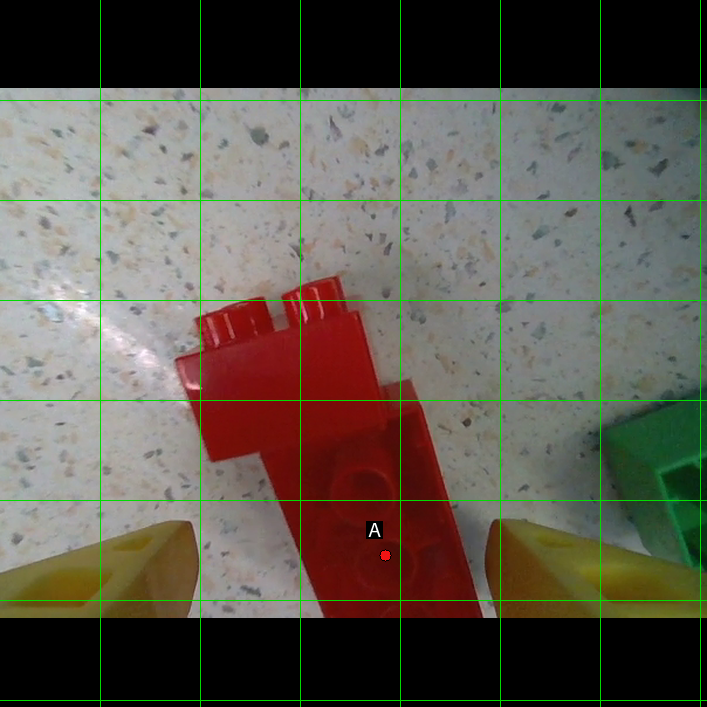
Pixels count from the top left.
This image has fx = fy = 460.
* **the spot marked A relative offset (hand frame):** right: 1 cm, down: 0 cm, back: 0 cm
